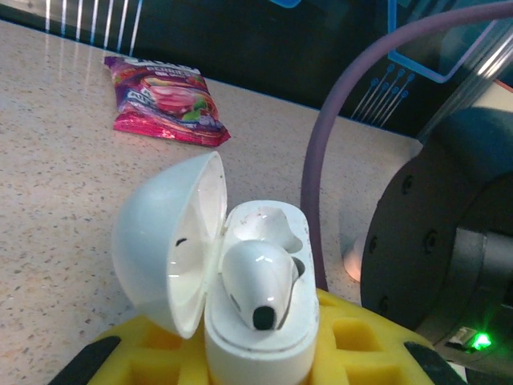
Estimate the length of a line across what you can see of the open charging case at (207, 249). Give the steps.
Real size ≈ 4.1 cm
Opposite edges: (140, 187), (314, 348)
Apparent size = sqrt((314 - 140)^2 + (348 - 187)^2) = 237 px
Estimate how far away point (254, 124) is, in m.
0.472
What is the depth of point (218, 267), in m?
0.064
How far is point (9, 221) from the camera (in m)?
0.206
